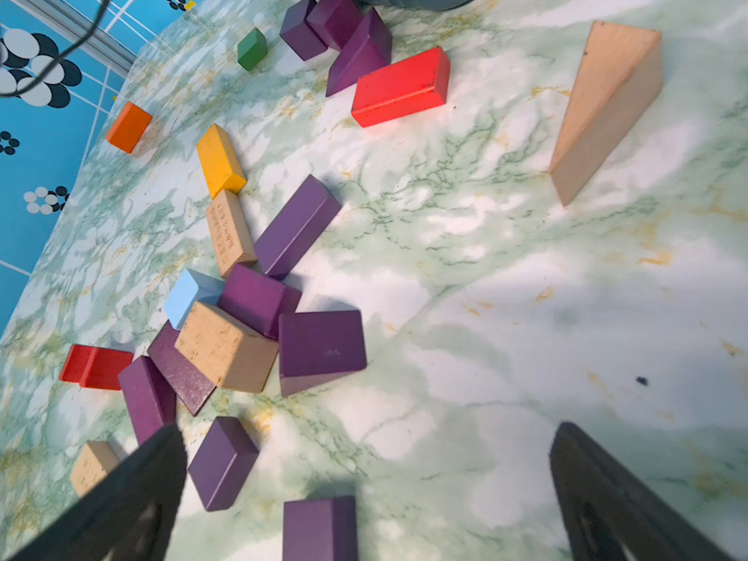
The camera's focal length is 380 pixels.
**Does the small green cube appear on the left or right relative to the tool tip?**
Left.

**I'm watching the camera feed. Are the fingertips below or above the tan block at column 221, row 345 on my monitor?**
Below.

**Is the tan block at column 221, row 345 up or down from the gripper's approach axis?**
Down.

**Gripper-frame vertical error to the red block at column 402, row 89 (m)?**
Up: 0.057 m.

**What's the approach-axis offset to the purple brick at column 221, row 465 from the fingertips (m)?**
Approx. 0.058 m.

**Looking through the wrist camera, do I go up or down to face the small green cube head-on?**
Up.

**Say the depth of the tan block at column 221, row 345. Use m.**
Approx. 0.206 m.

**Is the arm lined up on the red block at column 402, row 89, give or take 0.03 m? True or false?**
False.

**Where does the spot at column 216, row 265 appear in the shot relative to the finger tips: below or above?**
Above.

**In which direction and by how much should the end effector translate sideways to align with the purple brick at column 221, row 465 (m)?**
Left: 0.070 m.

